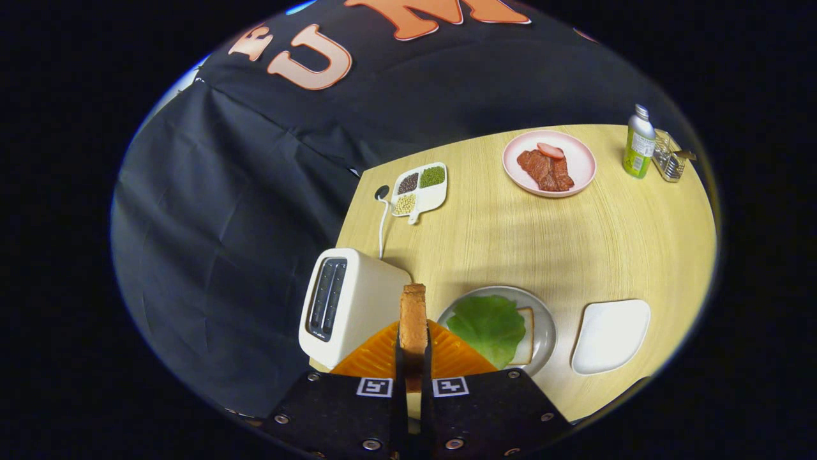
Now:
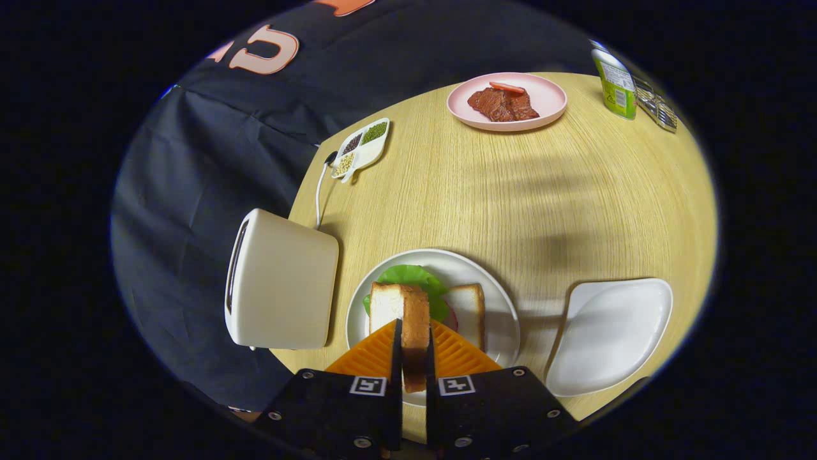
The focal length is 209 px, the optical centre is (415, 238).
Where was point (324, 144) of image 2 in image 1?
[368, 173]
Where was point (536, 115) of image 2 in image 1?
[572, 183]
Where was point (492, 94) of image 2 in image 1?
[540, 159]
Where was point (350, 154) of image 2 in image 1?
[409, 194]
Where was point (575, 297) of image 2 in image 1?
[587, 313]
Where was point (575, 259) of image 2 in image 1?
[588, 289]
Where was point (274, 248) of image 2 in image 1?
[372, 283]
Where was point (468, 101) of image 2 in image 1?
[518, 159]
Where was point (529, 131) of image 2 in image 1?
[565, 197]
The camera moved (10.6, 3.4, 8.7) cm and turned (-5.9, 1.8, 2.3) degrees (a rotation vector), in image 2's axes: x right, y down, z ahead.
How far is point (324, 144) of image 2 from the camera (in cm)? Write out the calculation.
In image 1: (368, 173)
Lens distortion: too large to triangulate
Depth by eye ≈ 61.3 cm
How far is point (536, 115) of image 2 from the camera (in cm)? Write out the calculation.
In image 1: (572, 183)
Lens distortion: too large to triangulate
Depth by eye ≈ 19.9 cm
